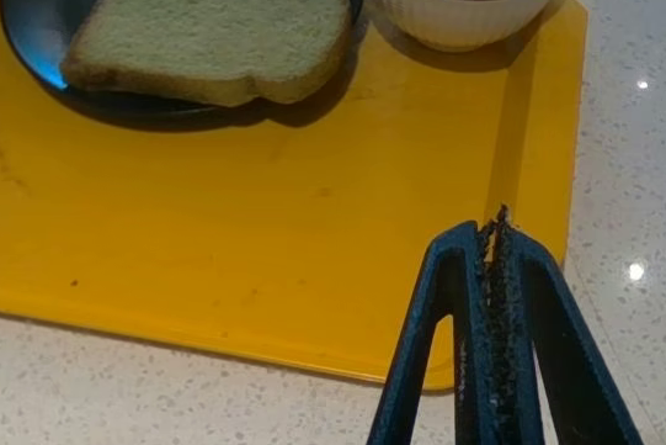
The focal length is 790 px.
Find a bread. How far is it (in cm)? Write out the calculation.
Location: (211, 27)
Edges: (89, 13), (346, 45)
Span in the image = √((346 − 89)² + (45 − 13)²) = 259 px
True span ≈ 14.0 cm
Distance from the camera = focal length × true span ÷ span in the image = 790 × 14.0 ÷ 259 = 42.7 cm
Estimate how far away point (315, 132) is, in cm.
41.3
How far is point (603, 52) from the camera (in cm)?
45.8
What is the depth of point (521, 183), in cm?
36.1
